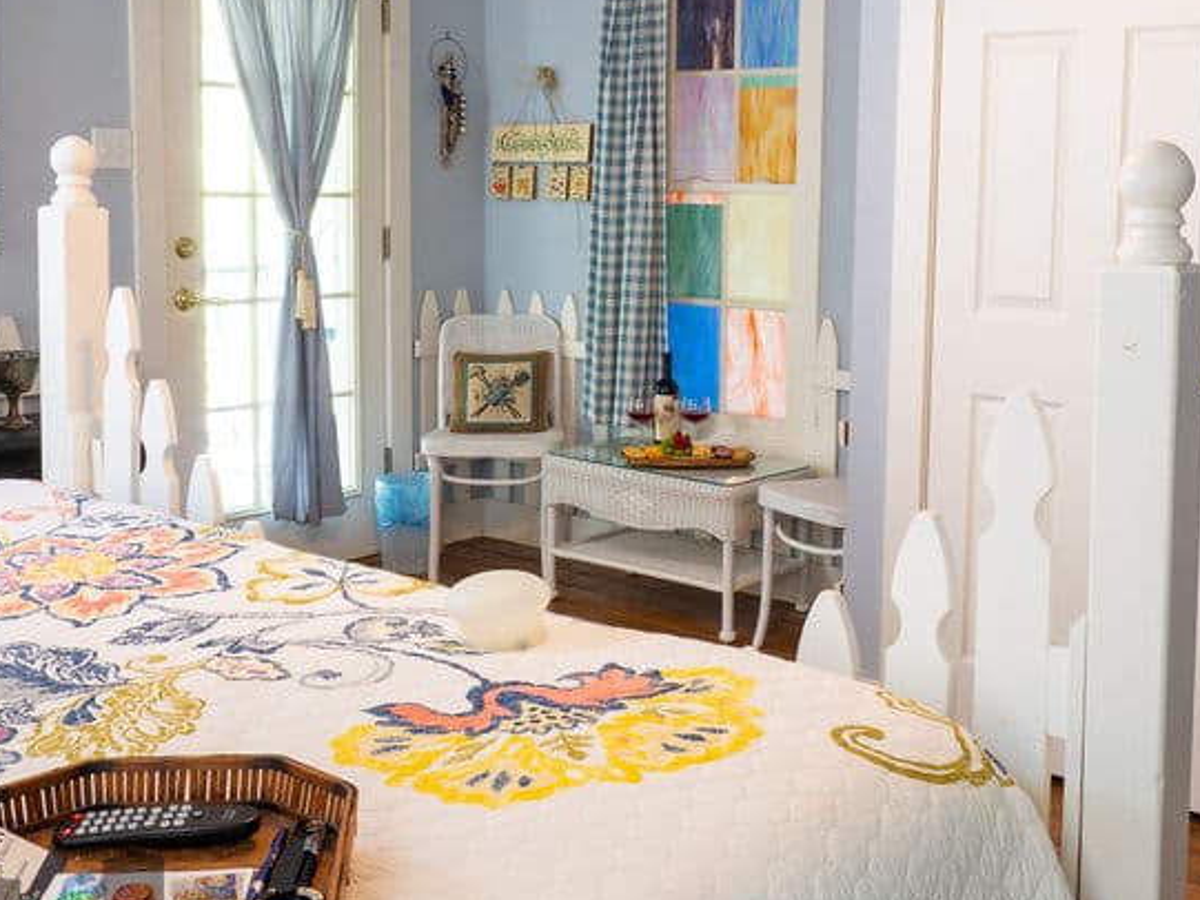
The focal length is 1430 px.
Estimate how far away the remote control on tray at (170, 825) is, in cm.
108.6
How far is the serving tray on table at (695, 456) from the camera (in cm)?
427.0
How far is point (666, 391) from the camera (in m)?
4.480
